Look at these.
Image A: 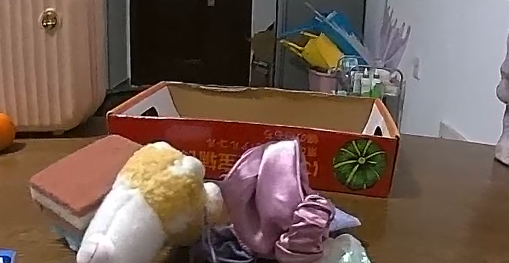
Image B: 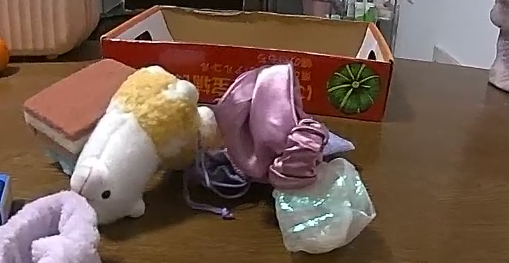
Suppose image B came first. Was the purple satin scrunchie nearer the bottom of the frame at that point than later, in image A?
no
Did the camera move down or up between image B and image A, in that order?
up
